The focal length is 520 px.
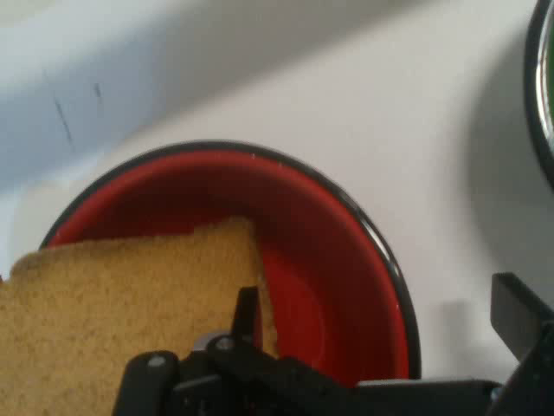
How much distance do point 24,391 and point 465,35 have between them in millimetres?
223

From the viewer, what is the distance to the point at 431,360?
0.226 metres

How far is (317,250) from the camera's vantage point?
219mm

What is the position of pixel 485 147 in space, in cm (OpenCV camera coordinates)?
(8.9, -2.6, 22.7)

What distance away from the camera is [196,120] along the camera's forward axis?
0.258 m

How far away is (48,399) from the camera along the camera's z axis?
0.175 m

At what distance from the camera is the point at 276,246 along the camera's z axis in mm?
233

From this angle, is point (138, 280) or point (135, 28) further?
point (135, 28)

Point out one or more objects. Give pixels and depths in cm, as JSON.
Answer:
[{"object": "red bowl", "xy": [345, 286], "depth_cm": 21.6}, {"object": "slice", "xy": [104, 328], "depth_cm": 18.6}]

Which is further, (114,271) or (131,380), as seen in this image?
(114,271)

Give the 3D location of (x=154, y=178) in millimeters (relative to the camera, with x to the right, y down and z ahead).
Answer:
(-47, -11, 201)

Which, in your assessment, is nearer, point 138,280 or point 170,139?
point 138,280

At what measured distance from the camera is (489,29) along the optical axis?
230 millimetres

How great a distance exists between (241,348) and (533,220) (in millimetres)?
153

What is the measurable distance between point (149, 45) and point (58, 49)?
51 mm

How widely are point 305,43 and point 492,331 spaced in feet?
0.501

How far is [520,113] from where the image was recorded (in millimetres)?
225

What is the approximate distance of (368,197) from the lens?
0.776 ft
